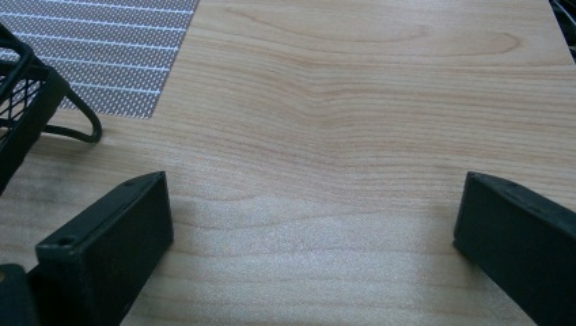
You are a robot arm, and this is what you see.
Prompt: Is the surface at <285, 205> less than 140 mm away from where the picture was taken? Answer yes or no.
Response: yes

Prompt: Is the surface at <156, 189> less than 200 mm away from where the picture was taken? Answer yes or no.
Response: yes

Prompt: Is the surface at <275, 44> less than 290 mm away from where the picture was taken? Answer yes or no.
Response: yes

Prompt: Is the surface at <400, 283> less than 40 mm away from where the picture was taken? Answer yes or no.
Response: no

Prompt: Is the surface at <530, 144> less than 70 mm away from where the picture was taken? Answer yes or no.
Response: no

